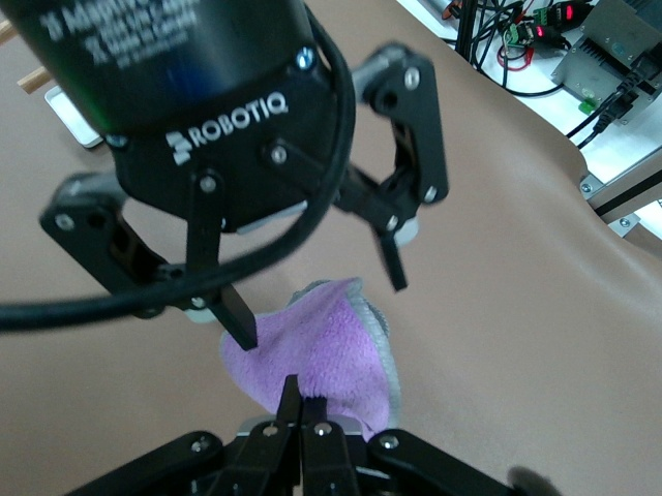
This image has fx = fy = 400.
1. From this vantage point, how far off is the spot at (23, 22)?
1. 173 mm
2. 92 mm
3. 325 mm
2. 92 mm
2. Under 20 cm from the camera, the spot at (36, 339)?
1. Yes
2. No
2. No
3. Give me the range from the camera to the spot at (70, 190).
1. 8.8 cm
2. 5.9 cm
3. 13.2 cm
3. 13.2 cm
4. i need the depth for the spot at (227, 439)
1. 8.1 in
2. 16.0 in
2. 16.0 in
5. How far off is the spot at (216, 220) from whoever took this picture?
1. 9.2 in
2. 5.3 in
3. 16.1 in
2. 5.3 in
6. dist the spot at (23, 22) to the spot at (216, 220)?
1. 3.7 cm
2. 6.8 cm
2. 6.8 cm
